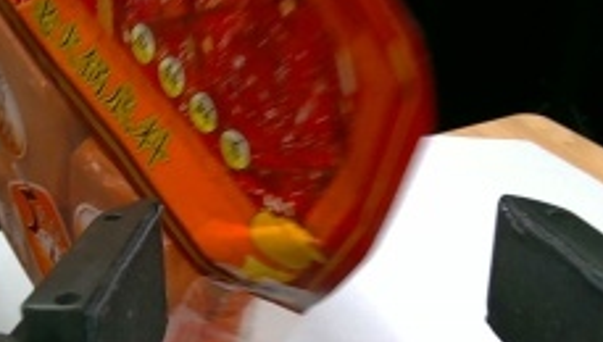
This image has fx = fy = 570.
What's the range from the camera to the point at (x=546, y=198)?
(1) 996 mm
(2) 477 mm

(2)

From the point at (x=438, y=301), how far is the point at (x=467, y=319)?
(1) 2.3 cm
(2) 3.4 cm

(1)

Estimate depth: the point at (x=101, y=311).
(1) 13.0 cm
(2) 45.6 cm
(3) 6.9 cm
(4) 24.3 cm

(3)

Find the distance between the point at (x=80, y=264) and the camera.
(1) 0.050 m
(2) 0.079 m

(2)

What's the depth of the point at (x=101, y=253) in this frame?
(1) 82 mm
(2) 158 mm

(1)

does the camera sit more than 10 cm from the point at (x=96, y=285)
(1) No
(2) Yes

(1)

